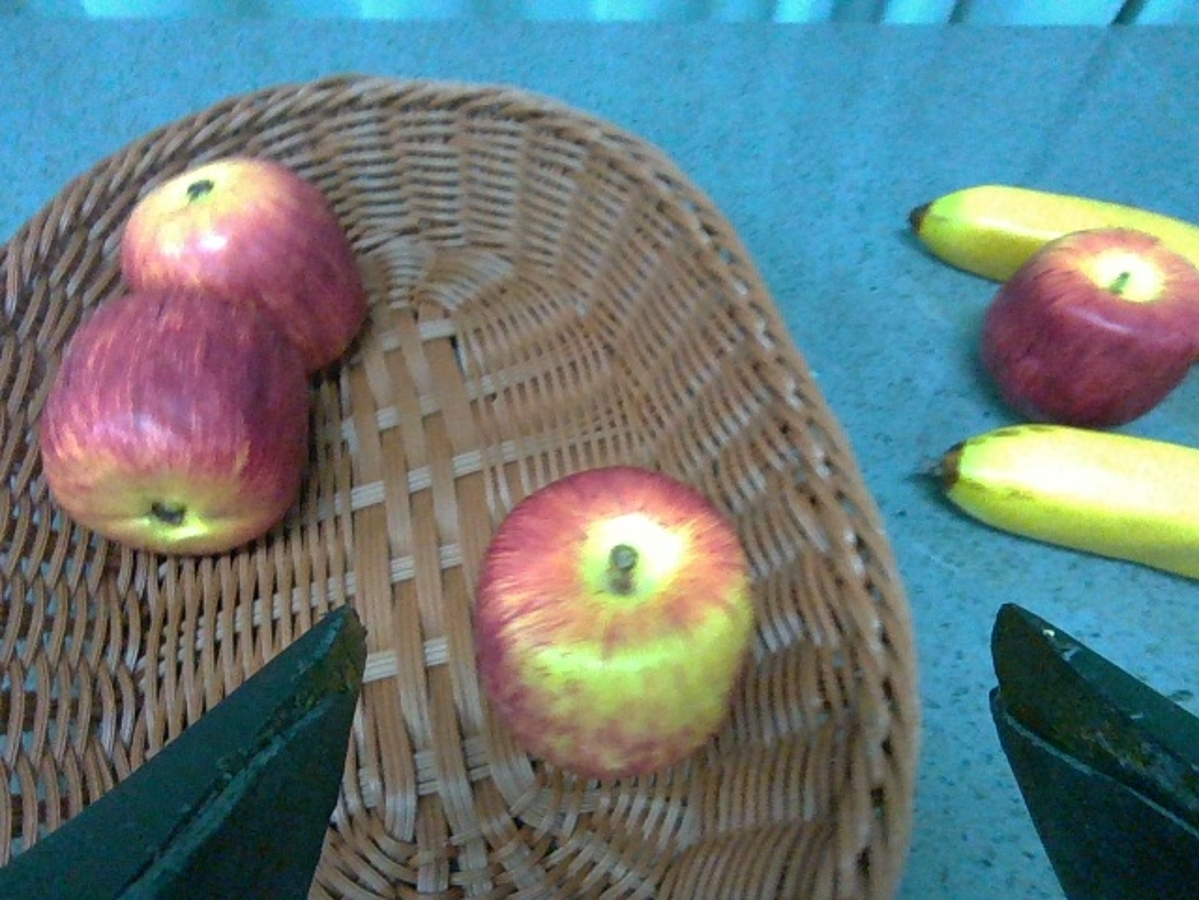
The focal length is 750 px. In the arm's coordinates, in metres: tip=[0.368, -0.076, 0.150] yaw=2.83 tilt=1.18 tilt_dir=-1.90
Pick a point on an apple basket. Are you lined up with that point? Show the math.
Apple basket: pixel (572, 314)
Going straight down, the gripper lands at: (620, 770)
Offset right in the image ≈ -0.014 m
Offset up in the image ≈ 0.180 m
Image right, in the arm's axes = (cos(yaw), sin(yaw)) = (cos(2.83), sin(2.83)) = (-0.952, 0.307)
Image up, in the arm's axes = (-sin(yaw), cos(yaw)) = (-0.307, -0.952)
Move = offset right × image right + offset up × image up = -0.014 × (-0.952, 0.307) + 0.180 × (-0.307, -0.952) = (-0.042, -0.176) m
Target = tip + move = (0.368, -0.076) + (-0.042, -0.176) = (0.326, -0.252) m
Distance to move = √((-0.042)² + (-0.176)²) = 0.181 m
Lined up (within 0.02 m)? 0.181 ≥ 0.02, so no
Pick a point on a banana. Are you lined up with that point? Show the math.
Banana: pixel (1113, 495)
Going straight down, the gripper lands at: (620, 770)
Offset right in the image ≈ 0.158 m
Offset up in the image ≈ 0.089 m
Image right, in the arm's axes = (cos(yaw), sin(yaw)) = (cos(2.83), sin(2.83)) = (-0.952, 0.307)
Image up, in the arm's axes = (-sin(yaw), cos(yaw)) = (-0.307, -0.952)
Move = offset right × image right + offset up × image up = 0.158 × (-0.952, 0.307) + 0.089 × (-0.307, -0.952) = (-0.178, -0.036) m
Target = tip + move = (0.368, -0.076) + (-0.178, -0.036) = (0.190, -0.112) m
Distance to move = √((-0.178)² + (-0.036)²) = 0.182 m
Lined up (within 0.02 m)? 0.182 ≥ 0.02, so no
